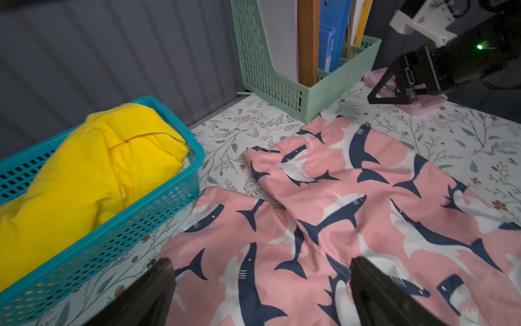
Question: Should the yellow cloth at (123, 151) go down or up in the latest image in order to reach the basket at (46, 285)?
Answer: down

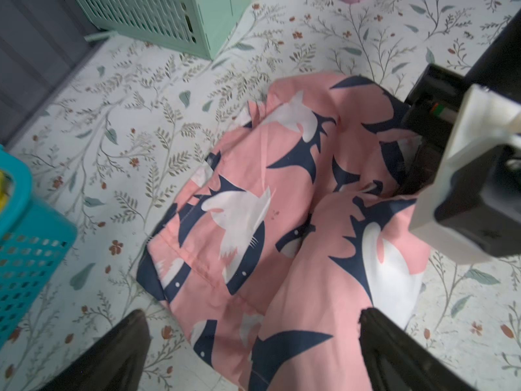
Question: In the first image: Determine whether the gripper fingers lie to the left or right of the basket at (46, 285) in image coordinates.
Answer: right

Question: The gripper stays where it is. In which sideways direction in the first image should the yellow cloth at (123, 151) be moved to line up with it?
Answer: right

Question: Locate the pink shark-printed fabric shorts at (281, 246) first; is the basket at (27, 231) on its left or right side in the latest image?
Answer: left

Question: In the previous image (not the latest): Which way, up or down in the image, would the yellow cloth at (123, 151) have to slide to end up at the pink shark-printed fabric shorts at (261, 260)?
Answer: down

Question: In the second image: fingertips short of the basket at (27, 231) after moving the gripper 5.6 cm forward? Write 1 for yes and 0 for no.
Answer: 1

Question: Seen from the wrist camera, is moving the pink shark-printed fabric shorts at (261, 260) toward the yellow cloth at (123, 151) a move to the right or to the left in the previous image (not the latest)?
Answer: left

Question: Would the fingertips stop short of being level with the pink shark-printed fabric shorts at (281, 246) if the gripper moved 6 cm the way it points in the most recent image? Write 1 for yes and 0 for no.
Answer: 1

